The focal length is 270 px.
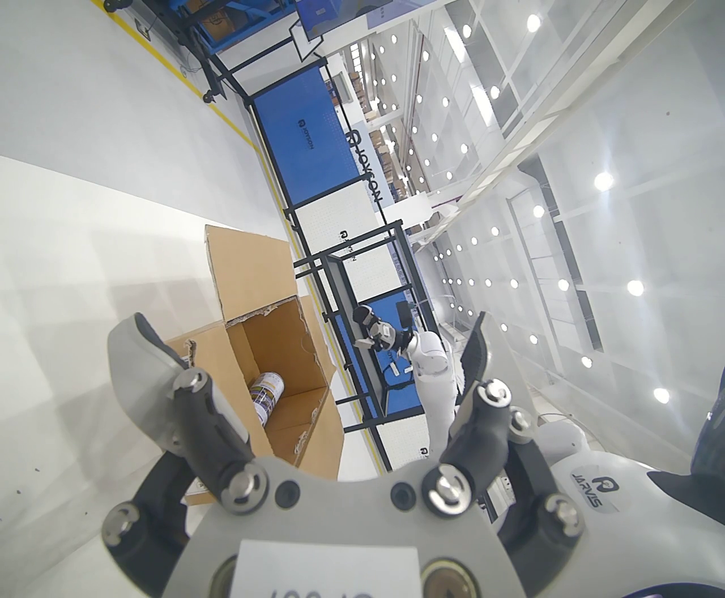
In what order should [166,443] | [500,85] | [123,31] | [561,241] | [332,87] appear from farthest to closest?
[561,241] > [500,85] > [332,87] > [123,31] > [166,443]

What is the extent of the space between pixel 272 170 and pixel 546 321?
17.855ft

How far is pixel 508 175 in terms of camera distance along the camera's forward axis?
15.493 ft

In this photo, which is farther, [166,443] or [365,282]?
[365,282]

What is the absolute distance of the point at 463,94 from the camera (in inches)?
167.80

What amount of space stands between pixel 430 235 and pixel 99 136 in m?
5.938

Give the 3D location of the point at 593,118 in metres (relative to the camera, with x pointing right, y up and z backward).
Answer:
(3.471, 2.609, -3.474)

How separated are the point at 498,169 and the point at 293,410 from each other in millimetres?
5457

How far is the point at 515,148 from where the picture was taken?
410.3 centimetres

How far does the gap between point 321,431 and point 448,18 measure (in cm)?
576.0

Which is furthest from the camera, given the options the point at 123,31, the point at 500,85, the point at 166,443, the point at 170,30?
the point at 500,85

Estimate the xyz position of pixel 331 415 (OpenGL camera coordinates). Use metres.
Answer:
(-0.032, -0.245, -0.594)

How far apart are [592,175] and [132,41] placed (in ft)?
17.912

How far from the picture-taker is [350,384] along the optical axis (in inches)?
139.21

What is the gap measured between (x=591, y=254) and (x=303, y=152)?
4.604 meters

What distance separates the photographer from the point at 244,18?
2.413m

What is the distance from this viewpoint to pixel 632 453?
4014 mm

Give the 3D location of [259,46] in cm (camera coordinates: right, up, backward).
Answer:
(-91.9, 273.2, -270.9)

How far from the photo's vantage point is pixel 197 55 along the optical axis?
6.911 feet

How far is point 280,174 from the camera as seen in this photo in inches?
130.27

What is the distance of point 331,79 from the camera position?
3.141 meters

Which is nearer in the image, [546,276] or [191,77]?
[191,77]

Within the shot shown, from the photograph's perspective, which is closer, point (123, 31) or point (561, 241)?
point (123, 31)
